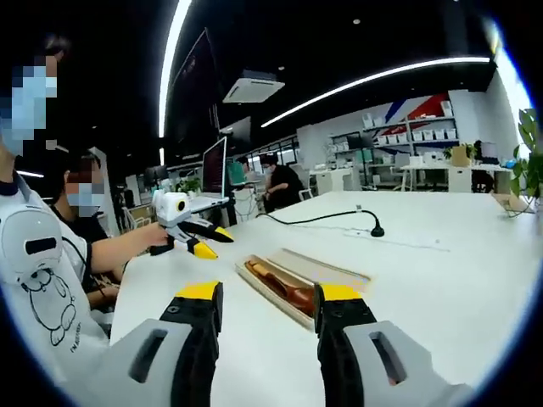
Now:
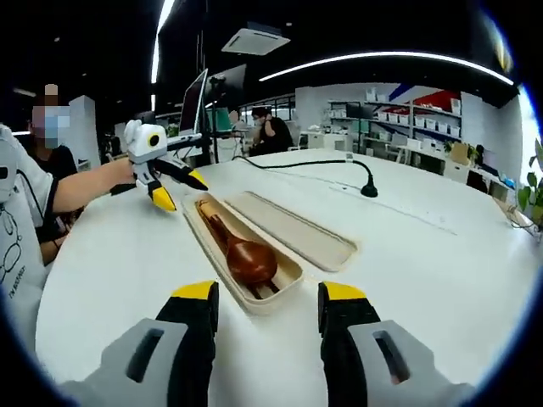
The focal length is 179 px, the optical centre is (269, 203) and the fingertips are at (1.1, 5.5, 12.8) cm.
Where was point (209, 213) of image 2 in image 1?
[263, 271]
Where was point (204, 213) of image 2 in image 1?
[258, 272]
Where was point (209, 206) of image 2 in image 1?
[260, 266]
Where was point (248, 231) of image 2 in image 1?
[295, 280]
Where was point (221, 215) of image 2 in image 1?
[272, 272]
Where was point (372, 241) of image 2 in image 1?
[385, 273]
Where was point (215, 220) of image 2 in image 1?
[270, 277]
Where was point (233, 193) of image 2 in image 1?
[271, 251]
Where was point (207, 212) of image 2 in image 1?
[261, 271]
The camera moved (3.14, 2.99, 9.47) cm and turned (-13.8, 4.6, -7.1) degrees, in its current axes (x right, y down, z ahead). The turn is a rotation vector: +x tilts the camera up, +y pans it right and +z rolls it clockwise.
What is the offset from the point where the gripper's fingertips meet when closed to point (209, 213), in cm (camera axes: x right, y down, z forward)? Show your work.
Match in image 1: (263, 271)
Lens distortion: small
Corrected for the turn = (263, 271) rotated by (13.8, -4.6, 7.1) degrees = (244, 223)
Shift in x = 244 − 209 = 35 px
Pixels from centre = 244 − 269 = -25 px
Depth = (focal length × move right − pixels from centre × move ahead) / shift = (179 × 3.14 − (-25) × 9.47) / 35 = (562.06 − (-236.75)) / 35 = 798.81 / 35 = 22.8 cm
Right of the camera ≈ -7.9 cm
Down from the camera ≈ 1.3 cm
From the fingertips = (right, down, depth) − fingertips = (-7.9, 1.3, 22.8) − (1.1, 5.5, 12.8) = (-9.0, -4.2, 10.0) cm
Is that point where the fingertips would close? no
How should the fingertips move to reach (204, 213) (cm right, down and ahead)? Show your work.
Match in image 1: (258, 272)
Lens distortion: small
Corrected for the turn = (258, 272) rotated by (13.8, -4.6, 7.1) degrees = (239, 224)
Shift in x = 239 − 204 = 35 px
Pixels from centre = 239 − 269 = -30 px
Depth = (focal length × move right − pixels from centre × move ahead) / shift = (179 × 3.14 − (-30) × 9.47) / 35 = (562.06 − (-284.1)) / 35 = 846.16 / 35 = 24.2 cm
Right of the camera ≈ -9.2 cm
Down from the camera ≈ 1.4 cm
From the fingertips = (right, down, depth) − fingertips = (-9.2, 1.4, 24.2) − (1.1, 5.5, 12.8) = (-10.3, -4.1, 11.4) cm
Is that point where the fingertips would close? no
